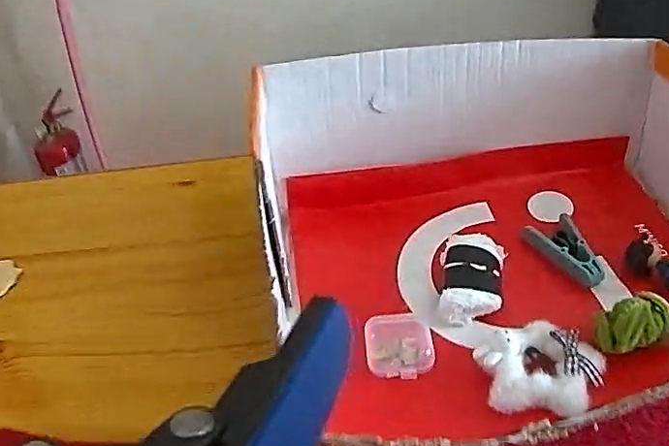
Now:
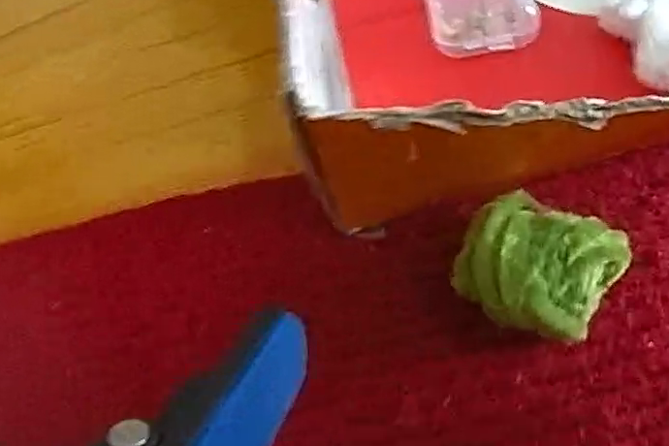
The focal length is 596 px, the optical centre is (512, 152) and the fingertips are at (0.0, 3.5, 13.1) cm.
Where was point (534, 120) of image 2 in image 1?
out of view
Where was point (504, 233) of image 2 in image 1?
out of view
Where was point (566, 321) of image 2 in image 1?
out of view
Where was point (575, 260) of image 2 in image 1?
out of view
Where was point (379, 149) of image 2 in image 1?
out of view
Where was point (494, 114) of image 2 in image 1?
out of view
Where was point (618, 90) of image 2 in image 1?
[470, 420]
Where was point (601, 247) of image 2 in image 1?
out of view
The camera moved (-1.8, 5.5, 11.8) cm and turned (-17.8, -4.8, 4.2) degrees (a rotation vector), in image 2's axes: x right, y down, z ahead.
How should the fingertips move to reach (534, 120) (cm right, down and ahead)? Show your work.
In image 1: out of view, so can't triangulate
Depth by eye ≈ 11.9 cm
Right of the camera = (x - centre x) · depth / focal length = (534 - 512) · 11.9 / 596 = 0.4 cm
Down from the camera = (y - centre y) · depth / focal length = (120 - 152) · 11.9 / 596 = -0.6 cm
From the fingertips = (right, down, depth) - fingertips = (0.4, -0.6, 11.9) - (0.0, 3.5, 13.1) = (0.4, -4.1, -1.2) cm
Is that point where the fingertips would close? no
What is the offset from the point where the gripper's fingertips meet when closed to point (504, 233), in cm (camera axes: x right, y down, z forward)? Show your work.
In image 1: out of view, so can't triangulate
Depth by eye ≈ 12.1 cm
Right of the camera = (x - centre x) · depth / focal length = (504 - 512) · 12.1 / 596 = -0.2 cm
Down from the camera = (y - centre y) · depth / focal length = (233 - 152) · 12.1 / 596 = 1.6 cm
From the fingertips = (right, down, depth) - fingertips = (-0.2, 1.6, 12.1) - (0.0, 3.5, 13.1) = (-0.2, -1.9, -1.0) cm
Is that point where the fingertips would close? no
